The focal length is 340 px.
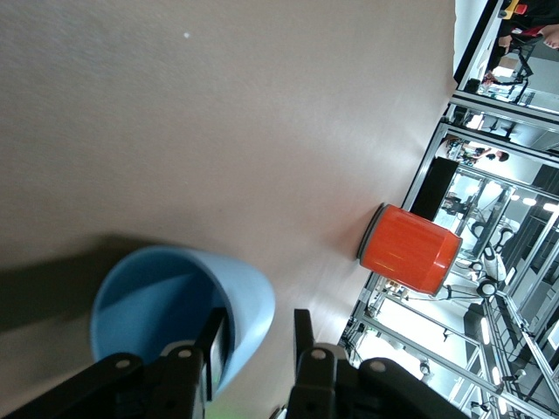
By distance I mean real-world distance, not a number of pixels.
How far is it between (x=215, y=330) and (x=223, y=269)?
38mm

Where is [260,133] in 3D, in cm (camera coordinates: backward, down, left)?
(-24.0, -5.6, 1.5)

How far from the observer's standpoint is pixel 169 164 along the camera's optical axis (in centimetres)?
17.7

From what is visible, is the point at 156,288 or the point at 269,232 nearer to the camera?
the point at 156,288

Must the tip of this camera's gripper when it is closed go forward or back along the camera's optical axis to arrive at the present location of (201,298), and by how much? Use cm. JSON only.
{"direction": "forward", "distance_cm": 6.4}

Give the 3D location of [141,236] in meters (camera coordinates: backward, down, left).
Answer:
(-0.180, 0.012, 0.075)

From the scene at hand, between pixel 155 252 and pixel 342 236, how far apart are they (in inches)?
19.28

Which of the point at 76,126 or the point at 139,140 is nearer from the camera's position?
the point at 76,126

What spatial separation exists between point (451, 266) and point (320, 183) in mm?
513

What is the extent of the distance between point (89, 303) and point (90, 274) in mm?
18

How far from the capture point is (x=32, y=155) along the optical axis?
118 millimetres

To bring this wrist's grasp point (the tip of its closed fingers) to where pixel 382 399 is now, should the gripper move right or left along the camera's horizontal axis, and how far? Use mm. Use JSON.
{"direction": "right", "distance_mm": 40}

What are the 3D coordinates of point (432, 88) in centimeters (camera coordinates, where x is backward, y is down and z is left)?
(-81.9, -30.4, -36.7)

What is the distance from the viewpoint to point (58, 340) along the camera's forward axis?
0.16 metres

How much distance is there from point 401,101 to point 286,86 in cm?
41.3

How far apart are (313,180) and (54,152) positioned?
0.900 feet

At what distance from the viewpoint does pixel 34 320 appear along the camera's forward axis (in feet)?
0.47

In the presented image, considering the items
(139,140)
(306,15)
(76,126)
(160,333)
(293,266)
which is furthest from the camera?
(293,266)

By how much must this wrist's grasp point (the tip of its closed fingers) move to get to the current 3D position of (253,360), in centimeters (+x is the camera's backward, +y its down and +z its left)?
(-28.9, 13.5, 2.8)

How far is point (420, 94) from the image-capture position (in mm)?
721

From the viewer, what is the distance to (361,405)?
105 millimetres

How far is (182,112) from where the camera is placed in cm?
17.0

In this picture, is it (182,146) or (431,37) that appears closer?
(182,146)

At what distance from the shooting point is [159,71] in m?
0.15

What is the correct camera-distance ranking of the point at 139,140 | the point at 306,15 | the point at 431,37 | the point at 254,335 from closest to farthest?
the point at 139,140
the point at 254,335
the point at 306,15
the point at 431,37

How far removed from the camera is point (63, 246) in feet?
0.47

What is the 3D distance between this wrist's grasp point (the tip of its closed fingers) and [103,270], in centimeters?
8.5
